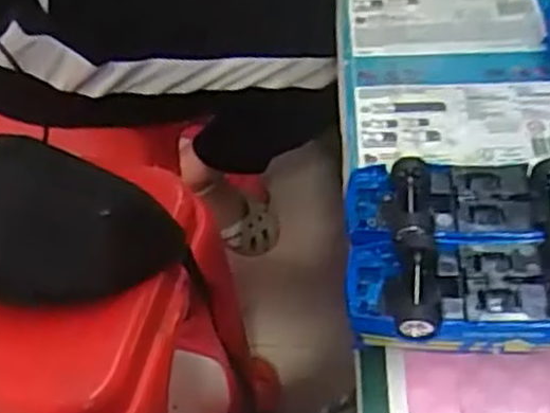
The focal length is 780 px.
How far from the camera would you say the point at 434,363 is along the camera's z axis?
0.395 meters

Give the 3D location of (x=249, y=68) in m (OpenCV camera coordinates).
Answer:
(-0.032, -0.167, 0.962)

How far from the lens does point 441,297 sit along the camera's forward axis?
383 millimetres

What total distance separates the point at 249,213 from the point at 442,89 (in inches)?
27.31

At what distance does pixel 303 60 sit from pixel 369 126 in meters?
0.466

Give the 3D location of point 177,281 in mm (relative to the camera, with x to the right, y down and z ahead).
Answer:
(-92, 70, 728)

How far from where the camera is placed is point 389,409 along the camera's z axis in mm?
377

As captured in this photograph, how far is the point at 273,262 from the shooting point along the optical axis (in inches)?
59.58

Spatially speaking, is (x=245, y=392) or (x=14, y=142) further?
(x=245, y=392)

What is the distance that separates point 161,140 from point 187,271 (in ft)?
1.391

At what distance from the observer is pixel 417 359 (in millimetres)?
395

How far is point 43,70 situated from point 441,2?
49.1cm

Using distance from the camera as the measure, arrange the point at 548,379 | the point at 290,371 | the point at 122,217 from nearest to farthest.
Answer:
the point at 548,379
the point at 122,217
the point at 290,371

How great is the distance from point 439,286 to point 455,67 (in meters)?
0.238

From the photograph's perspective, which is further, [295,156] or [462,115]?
[295,156]

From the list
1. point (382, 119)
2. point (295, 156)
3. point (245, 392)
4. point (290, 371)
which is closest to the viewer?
point (382, 119)

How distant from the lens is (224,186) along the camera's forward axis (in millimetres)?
1179

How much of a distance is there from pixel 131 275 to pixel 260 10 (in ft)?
1.192

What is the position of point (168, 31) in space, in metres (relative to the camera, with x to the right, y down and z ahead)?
(-0.148, -0.242, 1.098)

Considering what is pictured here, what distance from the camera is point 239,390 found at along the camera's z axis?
36.13 inches

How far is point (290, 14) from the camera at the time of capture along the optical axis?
0.886 meters

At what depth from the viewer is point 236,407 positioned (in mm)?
929
